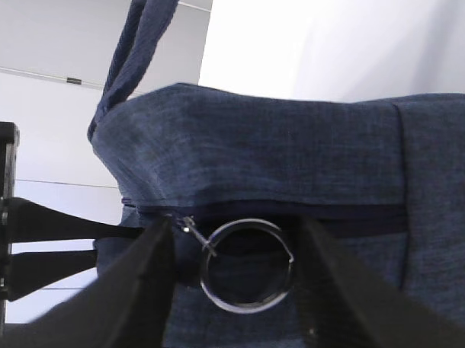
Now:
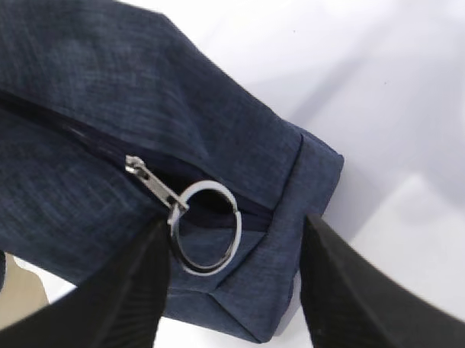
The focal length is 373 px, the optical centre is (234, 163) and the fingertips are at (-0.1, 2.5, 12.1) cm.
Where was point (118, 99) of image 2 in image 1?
[176, 173]
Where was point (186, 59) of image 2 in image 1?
[211, 107]
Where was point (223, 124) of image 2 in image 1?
[280, 145]
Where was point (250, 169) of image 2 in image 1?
[341, 173]
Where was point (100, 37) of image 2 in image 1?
[142, 131]
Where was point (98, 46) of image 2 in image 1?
[146, 138]
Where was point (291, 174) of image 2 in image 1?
[404, 154]
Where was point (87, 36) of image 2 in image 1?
[137, 136]
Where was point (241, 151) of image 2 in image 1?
[317, 160]
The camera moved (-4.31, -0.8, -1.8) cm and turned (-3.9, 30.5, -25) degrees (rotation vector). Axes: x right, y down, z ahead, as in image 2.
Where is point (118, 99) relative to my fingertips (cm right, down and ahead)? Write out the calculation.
In image 1: (176, 173)
Lens distortion: small
With the camera's turn undone = (176, 173) rotated by (3.9, -30.5, 25) degrees = (-56, 63)
Shift in x = -56 - 118 = -174 px
Pixels from centre = -56 - 234 = -290 px
Depth = (focal length * move right - pixels from centre * move ahead) / shift = (373 * (-4.31) - (-290) * (-1.8)) / (-174) = (-1607.63 - 522) / (-174) = -2129.63 / (-174) = 12.2 cm
Right of the camera = (x - centre x) * depth / focal length = (118 - 234) * 12.2 / 373 = -3.8 cm
Down from the camera = (y - centre y) * depth / focal length = (99 - 163) * 12.2 / 373 = -2.1 cm
From the fingertips = (right, down, depth) - fingertips = (-3.8, -2.1, 12.2) - (-0.1, 2.5, 12.1) = (-3.7, -4.6, 0.1) cm
Between the fingers? no
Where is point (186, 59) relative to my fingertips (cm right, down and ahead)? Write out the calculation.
In image 1: (211, 107)
Lens distortion: small
With the camera's turn undone = (211, 107) rotated by (3.9, -30.5, 25) degrees = (29, 14)
Shift in x = 29 - 186 = -157 px
Pixels from centre = 29 - 234 = -205 px
Depth = (focal length * move right - pixels from centre * move ahead) / shift = (373 * (-4.31) - (-205) * (-1.8)) / (-157) = (-1607.63 - 369) / (-157) = -1976.63 / (-157) = 12.6 cm
Right of the camera = (x - centre x) * depth / focal length = (186 - 234) * 12.6 / 373 = -1.6 cm
Down from the camera = (y - centre y) * depth / focal length = (59 - 163) * 12.6 / 373 = -3.5 cm
From the fingertips = (right, down, depth) - fingertips = (-1.6, -3.5, 12.6) - (-0.1, 2.5, 12.1) = (-1.5, -6.0, 0.5) cm
Between the fingers? no
